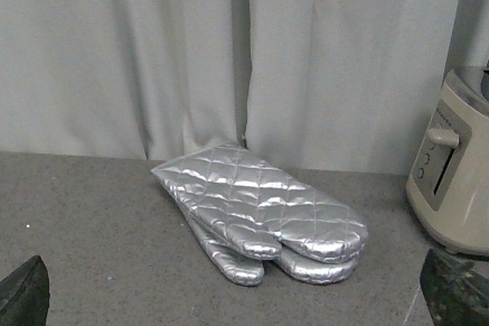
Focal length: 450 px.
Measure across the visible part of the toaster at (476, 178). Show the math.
Actual size: about 22.8 cm
Opposite edges: (476, 67), (476, 253)
Size in pixels = 253 - 67 = 186 px
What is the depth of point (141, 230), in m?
0.567
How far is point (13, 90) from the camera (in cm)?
66.4
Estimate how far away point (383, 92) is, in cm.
61.8
